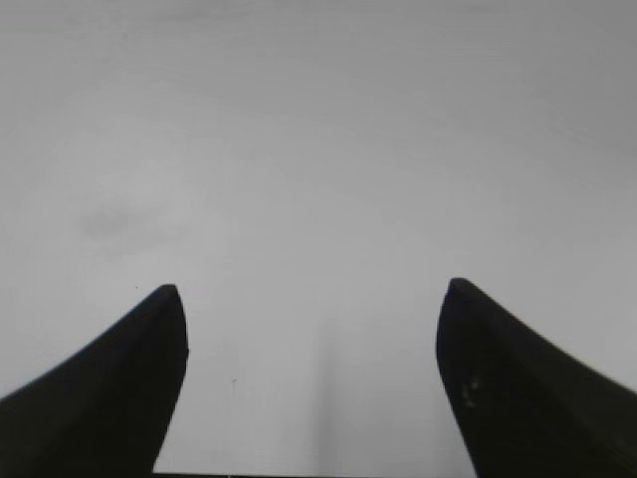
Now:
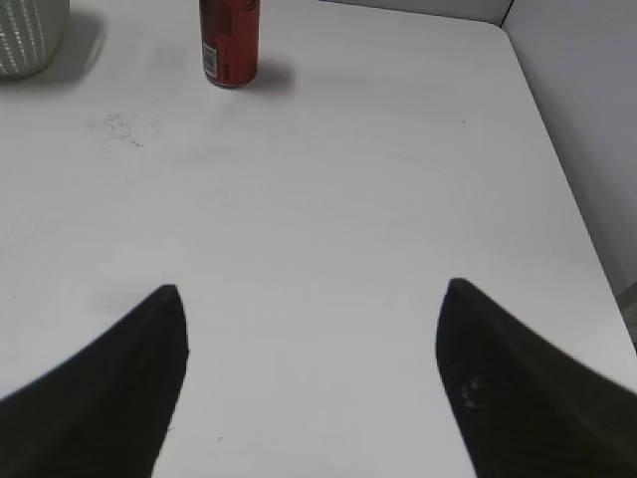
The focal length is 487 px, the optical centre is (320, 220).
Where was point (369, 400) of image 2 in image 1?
[396, 337]
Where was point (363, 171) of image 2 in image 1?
[408, 28]
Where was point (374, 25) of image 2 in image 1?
out of view
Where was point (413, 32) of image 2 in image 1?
out of view
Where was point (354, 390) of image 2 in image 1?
[380, 326]
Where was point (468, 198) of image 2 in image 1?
[544, 67]
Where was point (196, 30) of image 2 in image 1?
out of view
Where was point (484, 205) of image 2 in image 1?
[564, 78]
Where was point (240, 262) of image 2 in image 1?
[248, 168]
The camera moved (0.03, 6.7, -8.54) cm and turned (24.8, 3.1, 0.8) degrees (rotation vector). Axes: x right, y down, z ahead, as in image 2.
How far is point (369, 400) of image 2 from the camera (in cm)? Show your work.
Match in image 1: (396, 337)
Lens distortion: small
Without the rotation = (396, 337) rotated by (-24.8, -3.1, -0.8) degrees = (387, 601)
Disparity in y = 601 - 400 = 201 px
Pixels from centre = 601 - 220 = 381 px
Depth = (focal length · move down - pixels from centre · move ahead) / disparity = (487 · 6.7 - 381 · (-8.54)) / 201 = (3262.9 - (-3253.74)) / 201 = 6516.64 / 201 = 32.4 cm
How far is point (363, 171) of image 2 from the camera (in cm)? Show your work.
Match in image 1: (408, 28)
Lens distortion: small
Without the rotation = (408, 28) rotated by (-24.8, -3.1, -0.8) degrees = (375, 248)
Disparity in y = 248 - 171 = 77 px
Pixels from centre = 248 - 220 = 28 px
Depth = (focal length · move down - pixels from centre · move ahead) / disparity = (487 · 6.7 - 28 · (-8.54)) / 77 = (3262.9 - (-239.12)) / 77 = 3502.02 / 77 = 45.5 cm
